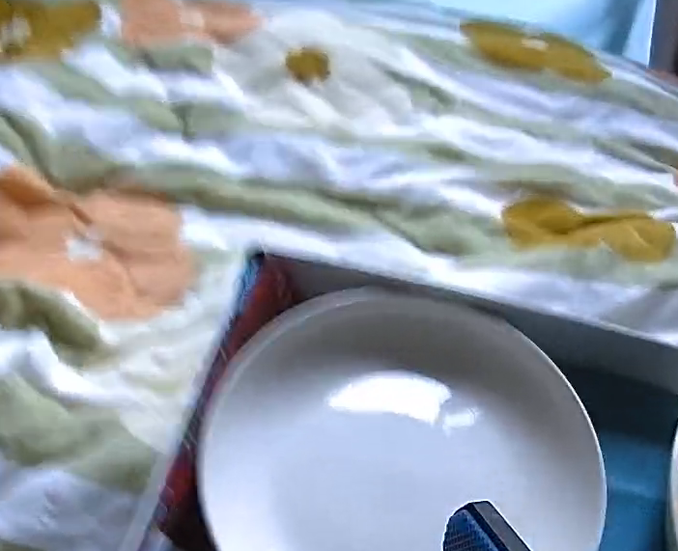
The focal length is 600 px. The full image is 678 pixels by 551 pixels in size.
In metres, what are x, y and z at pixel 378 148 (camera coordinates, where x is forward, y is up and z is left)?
(0.747, 0.161, -0.053)

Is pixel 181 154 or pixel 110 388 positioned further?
pixel 181 154

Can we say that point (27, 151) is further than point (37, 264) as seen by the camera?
Yes

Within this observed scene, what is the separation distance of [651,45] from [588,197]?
857mm

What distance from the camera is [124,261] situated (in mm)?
598

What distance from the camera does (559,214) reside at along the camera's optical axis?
721mm

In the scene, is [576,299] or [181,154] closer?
[576,299]

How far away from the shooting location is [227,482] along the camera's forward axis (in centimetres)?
22.5

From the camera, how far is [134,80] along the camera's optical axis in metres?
0.784

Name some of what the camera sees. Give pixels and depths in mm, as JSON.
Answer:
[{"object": "plain white plate", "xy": [401, 478], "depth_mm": 267}]

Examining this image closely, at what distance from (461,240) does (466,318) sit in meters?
0.378

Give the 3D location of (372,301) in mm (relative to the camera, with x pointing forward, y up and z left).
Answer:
(296, -13, -17)

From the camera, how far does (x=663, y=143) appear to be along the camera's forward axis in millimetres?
859

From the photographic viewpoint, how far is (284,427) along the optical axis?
0.263 meters

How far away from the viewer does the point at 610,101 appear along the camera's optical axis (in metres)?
0.901

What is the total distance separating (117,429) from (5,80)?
527 mm

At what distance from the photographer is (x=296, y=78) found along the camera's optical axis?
823mm

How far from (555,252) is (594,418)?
32.7 centimetres
